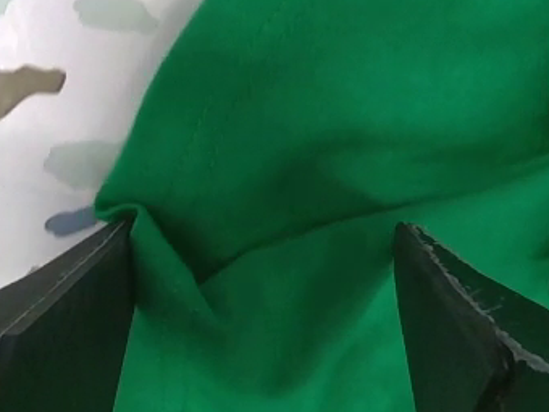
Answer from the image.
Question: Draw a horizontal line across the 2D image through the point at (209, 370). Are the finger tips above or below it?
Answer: above

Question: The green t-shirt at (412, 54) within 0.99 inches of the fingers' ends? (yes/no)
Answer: no

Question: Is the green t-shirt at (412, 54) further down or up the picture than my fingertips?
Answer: up

